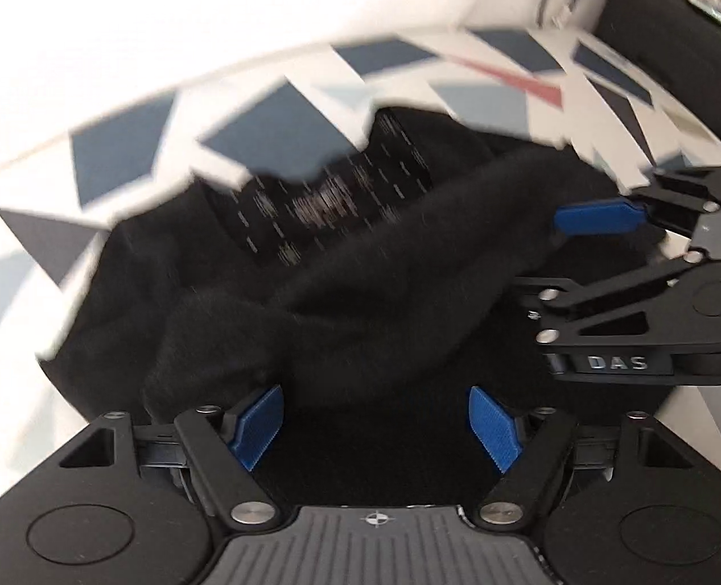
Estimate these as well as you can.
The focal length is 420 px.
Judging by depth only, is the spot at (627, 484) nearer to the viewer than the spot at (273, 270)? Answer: yes
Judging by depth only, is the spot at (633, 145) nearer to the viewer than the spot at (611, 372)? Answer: no
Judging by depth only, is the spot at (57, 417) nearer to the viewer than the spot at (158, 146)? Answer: yes
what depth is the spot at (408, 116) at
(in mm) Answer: approximately 282mm
